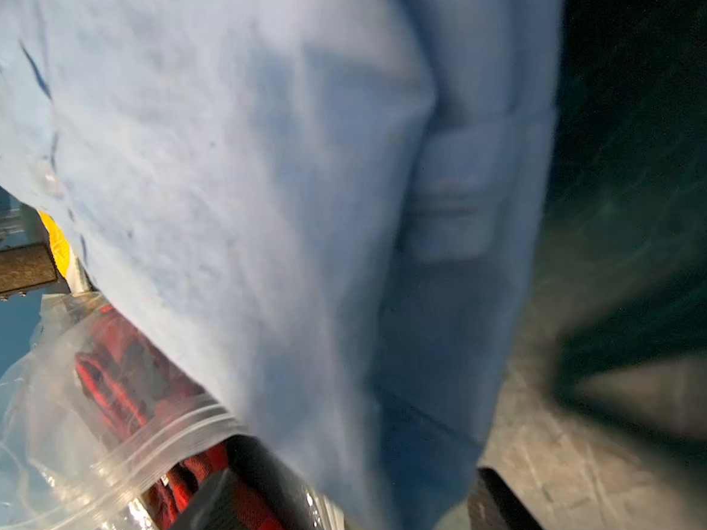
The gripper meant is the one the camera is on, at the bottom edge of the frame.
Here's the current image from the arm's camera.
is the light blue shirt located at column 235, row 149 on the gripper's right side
Nope
